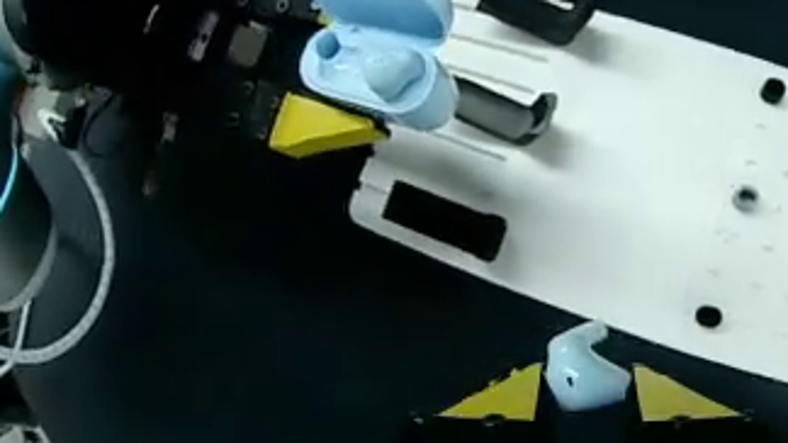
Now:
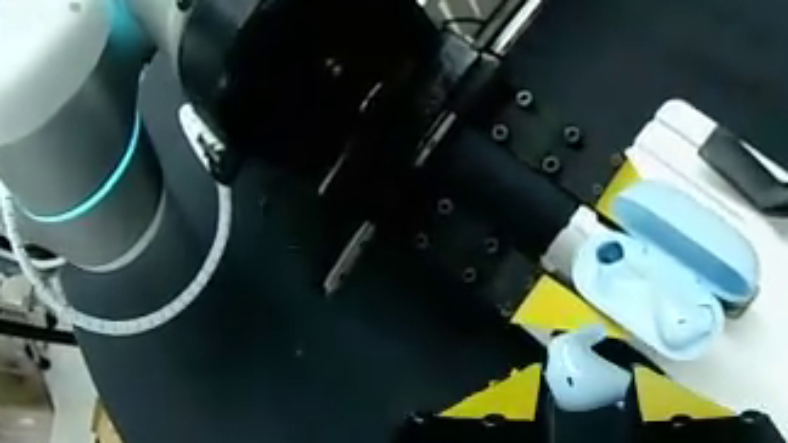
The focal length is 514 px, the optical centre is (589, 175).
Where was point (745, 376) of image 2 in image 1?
[589, 204]
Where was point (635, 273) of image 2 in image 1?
[350, 52]
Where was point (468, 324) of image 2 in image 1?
[324, 247]
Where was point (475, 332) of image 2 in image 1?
[332, 252]
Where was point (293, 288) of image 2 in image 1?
[182, 281]
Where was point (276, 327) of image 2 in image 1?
[177, 324]
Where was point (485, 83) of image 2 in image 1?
out of view
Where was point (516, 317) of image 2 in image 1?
[273, 137]
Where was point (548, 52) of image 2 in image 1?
out of view
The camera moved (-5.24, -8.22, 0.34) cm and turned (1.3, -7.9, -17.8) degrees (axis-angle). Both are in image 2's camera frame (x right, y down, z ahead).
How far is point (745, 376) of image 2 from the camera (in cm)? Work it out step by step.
Match in image 1: (589, 204)
Lens distortion: too large to triangulate
Depth ≈ 25.1 cm
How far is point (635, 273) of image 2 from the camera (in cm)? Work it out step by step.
Match in image 1: (350, 52)
Lens distortion: too large to triangulate
Depth ≈ 14.9 cm
